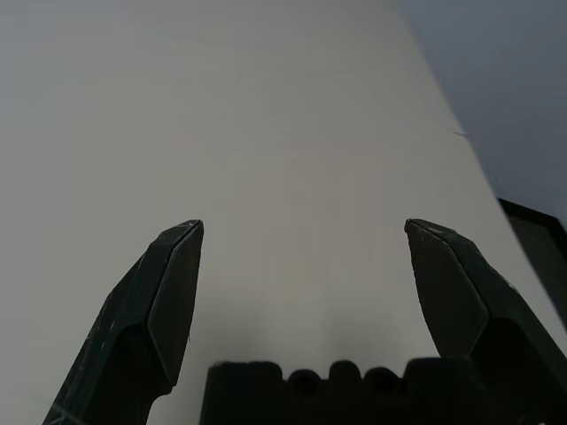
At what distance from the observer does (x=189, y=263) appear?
105 mm

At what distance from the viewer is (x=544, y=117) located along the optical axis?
1.137m

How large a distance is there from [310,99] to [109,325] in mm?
382

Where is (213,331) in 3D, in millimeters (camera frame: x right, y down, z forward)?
(-35, 65, 191)

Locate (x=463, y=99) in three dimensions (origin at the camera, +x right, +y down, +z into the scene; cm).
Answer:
(58.3, -35.6, 108.7)

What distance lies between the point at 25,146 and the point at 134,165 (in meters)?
0.070

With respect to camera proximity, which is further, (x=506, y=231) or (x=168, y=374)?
(x=506, y=231)

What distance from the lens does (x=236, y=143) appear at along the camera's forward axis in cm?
31.0

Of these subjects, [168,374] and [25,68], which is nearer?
[168,374]

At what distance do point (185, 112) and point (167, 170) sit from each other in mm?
82

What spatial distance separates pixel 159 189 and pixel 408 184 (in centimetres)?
24.2

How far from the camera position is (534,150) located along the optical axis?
1261mm

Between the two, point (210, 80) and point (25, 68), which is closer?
point (25, 68)

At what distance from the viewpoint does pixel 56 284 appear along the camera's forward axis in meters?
0.181

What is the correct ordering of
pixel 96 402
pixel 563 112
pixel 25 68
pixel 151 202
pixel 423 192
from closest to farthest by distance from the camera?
pixel 96 402 < pixel 151 202 < pixel 25 68 < pixel 423 192 < pixel 563 112

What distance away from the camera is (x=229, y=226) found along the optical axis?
0.799ft

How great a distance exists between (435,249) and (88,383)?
91mm

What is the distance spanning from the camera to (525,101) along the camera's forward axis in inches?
42.57

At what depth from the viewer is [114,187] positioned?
23.5cm

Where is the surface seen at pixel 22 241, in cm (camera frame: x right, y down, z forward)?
(-14.1, 1.6, 19.0)

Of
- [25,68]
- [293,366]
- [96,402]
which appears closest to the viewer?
[96,402]

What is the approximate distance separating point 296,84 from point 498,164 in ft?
4.034

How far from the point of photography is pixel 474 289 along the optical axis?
81 mm
